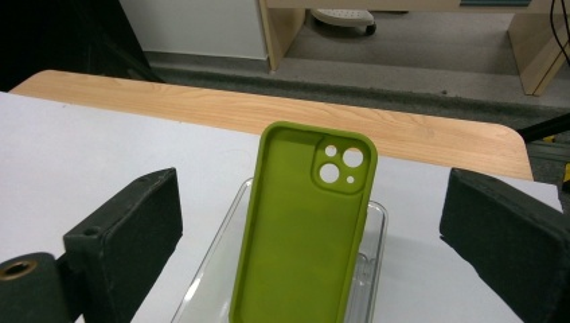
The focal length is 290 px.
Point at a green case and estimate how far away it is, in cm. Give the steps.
Location: (307, 207)
Endpoints: (246, 219), (360, 239)
Size in pixels = √((360 - 246)² + (239 - 219)²) = 116 px
Real size ≈ 7.5 cm
Distance = focal length × real size / size in pixels = 290 × 7.5 / 116 = 18.8 cm
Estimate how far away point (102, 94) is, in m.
0.487
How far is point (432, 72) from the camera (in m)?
1.425
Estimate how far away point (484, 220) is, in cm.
7.7
